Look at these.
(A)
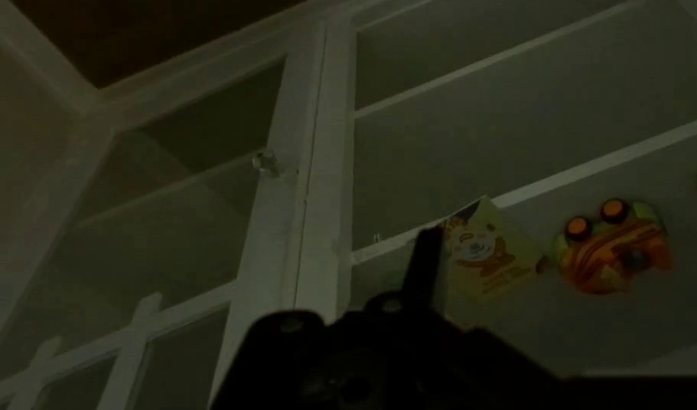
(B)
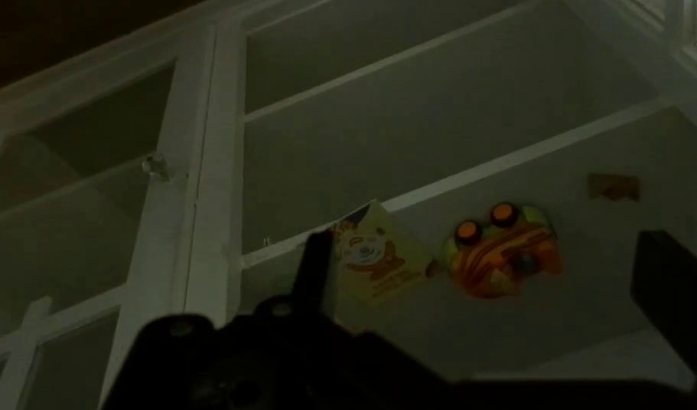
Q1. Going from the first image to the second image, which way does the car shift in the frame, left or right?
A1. left

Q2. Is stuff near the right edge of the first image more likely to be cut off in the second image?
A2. no

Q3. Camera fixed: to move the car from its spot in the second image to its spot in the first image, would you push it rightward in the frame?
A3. yes

